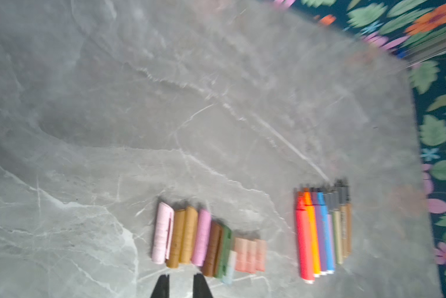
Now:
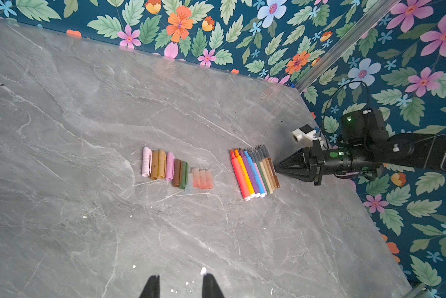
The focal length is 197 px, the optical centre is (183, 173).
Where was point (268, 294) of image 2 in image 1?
out of view
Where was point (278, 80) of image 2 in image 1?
[384, 42]
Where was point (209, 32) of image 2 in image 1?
out of view
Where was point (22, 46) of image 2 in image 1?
out of view
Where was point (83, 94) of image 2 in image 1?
[45, 74]
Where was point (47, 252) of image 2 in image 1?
out of view
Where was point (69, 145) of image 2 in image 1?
[11, 208]
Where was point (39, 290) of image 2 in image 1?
out of view
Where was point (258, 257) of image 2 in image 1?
out of view
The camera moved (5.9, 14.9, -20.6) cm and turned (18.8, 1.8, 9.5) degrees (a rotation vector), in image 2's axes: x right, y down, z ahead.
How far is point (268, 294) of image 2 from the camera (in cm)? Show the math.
Same point in image 1: out of view, so can't triangulate
Depth ≈ 37.3 cm
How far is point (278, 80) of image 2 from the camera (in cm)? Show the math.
Same point in image 1: (384, 42)
Lens distortion: small, but non-square pixels can throw off triangulation
Depth ≈ 80.4 cm
